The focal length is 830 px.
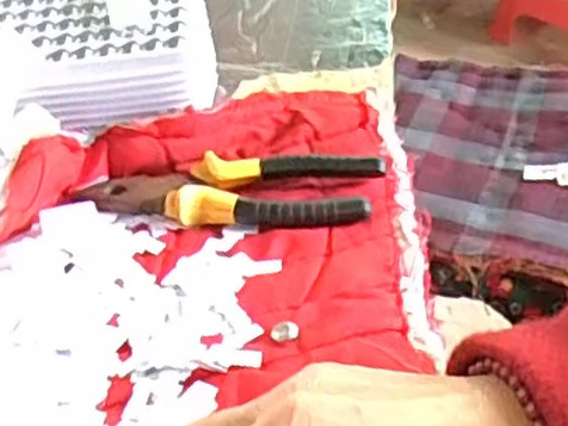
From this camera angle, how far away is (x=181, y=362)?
0.34 meters

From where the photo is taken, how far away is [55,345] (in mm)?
355

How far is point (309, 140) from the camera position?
44.9 cm

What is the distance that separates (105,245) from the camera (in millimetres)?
404

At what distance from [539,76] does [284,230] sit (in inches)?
22.43

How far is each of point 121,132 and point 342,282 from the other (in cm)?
14.5

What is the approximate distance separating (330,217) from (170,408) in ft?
0.39

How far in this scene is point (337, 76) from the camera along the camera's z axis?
20.18 inches

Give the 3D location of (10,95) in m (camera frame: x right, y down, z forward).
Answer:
(-0.132, -0.057, 0.415)

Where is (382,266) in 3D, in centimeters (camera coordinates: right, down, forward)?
(4.4, 2.4, 37.5)

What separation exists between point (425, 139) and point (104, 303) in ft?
1.68

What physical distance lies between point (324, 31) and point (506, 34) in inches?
53.20

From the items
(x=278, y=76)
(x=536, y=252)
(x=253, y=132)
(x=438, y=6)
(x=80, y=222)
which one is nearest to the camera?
(x=80, y=222)

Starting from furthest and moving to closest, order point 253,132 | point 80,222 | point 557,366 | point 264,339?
1. point 253,132
2. point 80,222
3. point 264,339
4. point 557,366

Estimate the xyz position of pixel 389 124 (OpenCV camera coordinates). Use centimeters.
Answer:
(5.8, -4.9, 45.4)

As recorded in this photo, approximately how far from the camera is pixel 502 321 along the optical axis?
0.73m

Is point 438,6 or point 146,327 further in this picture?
point 438,6

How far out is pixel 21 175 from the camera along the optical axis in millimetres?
396

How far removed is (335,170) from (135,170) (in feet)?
0.34

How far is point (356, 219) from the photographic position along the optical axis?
1.301ft

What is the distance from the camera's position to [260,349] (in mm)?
346

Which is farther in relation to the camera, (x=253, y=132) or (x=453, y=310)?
(x=453, y=310)

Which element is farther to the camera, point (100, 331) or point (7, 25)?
point (7, 25)
